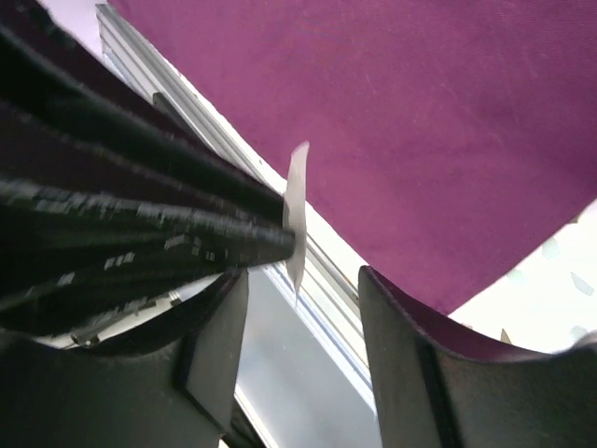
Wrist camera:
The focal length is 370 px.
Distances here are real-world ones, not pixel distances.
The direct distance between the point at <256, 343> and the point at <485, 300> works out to 419 mm.
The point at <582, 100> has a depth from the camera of 159 mm.
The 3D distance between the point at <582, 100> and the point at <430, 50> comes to 79 mm.
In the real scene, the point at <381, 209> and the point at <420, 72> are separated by 99 mm, point to point.
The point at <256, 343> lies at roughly 585 mm from the camera.
